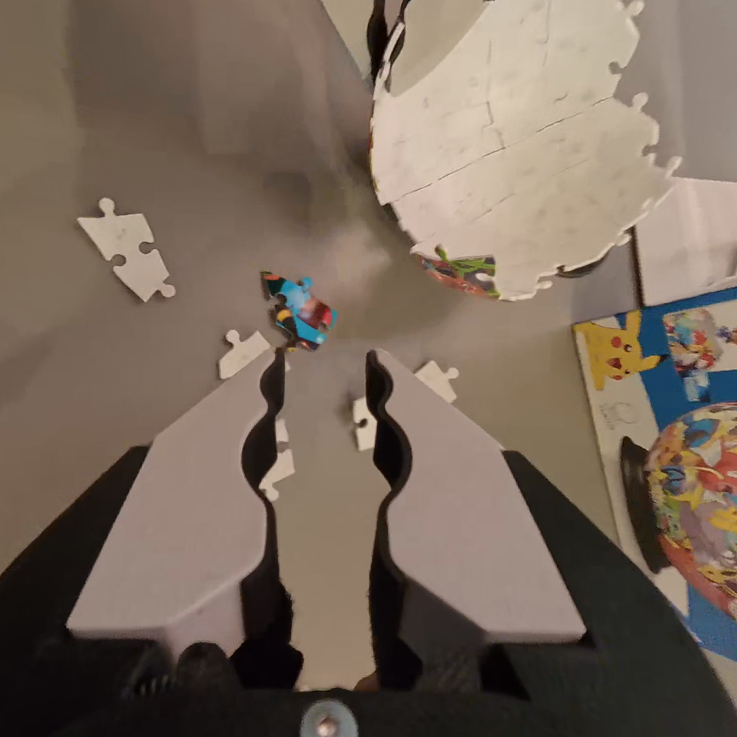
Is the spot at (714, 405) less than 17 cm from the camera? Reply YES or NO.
NO
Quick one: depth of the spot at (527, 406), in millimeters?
~289 mm
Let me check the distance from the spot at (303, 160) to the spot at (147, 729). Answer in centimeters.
~24.0 cm
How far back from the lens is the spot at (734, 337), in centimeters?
~23.6 cm
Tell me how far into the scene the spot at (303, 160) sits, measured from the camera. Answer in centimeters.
~24.1 cm
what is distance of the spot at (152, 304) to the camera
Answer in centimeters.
~20.1 cm
